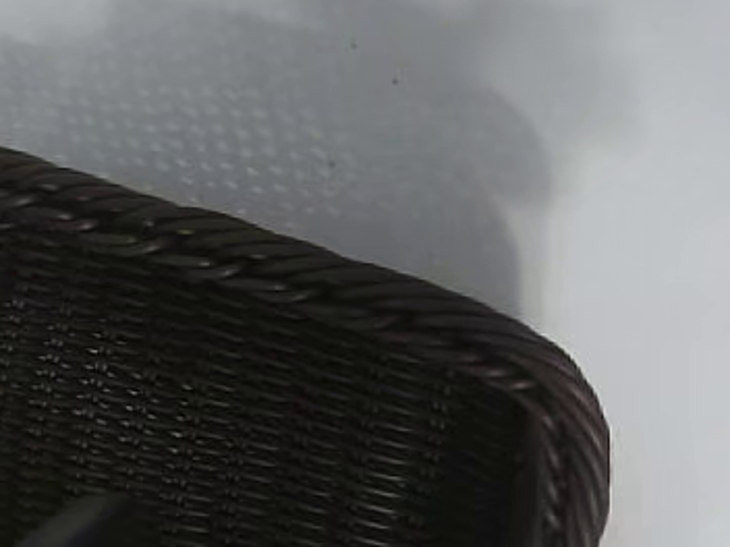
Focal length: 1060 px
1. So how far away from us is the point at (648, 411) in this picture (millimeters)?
318 mm
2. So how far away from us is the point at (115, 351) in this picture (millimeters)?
375 mm
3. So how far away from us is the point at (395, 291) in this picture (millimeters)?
238 mm
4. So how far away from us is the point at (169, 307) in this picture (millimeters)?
368 mm
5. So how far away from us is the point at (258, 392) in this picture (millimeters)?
357 mm
